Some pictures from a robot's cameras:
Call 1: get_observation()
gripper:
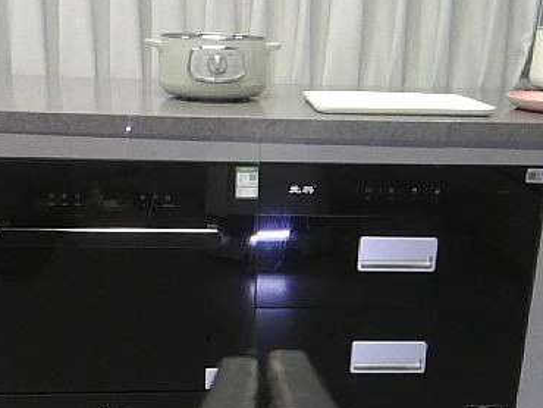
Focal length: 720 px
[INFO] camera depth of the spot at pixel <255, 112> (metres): 1.47
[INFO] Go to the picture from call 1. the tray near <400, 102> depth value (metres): 1.61
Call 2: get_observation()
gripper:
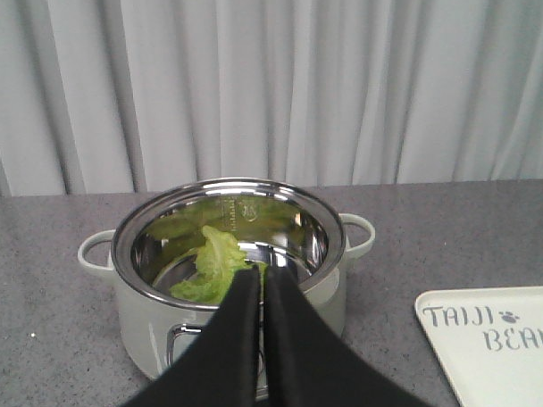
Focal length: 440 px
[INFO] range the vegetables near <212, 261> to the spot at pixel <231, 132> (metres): 0.32
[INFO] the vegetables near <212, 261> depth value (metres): 0.51
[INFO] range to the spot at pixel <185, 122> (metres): 0.77
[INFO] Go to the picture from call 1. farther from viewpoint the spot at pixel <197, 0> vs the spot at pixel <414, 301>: spot at pixel <197, 0>
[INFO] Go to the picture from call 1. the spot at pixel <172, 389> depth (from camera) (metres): 1.54
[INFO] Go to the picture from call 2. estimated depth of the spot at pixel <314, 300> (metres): 0.39
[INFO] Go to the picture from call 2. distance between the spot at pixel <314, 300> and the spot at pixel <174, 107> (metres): 0.48
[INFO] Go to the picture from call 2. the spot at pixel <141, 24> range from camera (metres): 0.68
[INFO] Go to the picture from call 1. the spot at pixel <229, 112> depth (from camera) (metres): 1.45
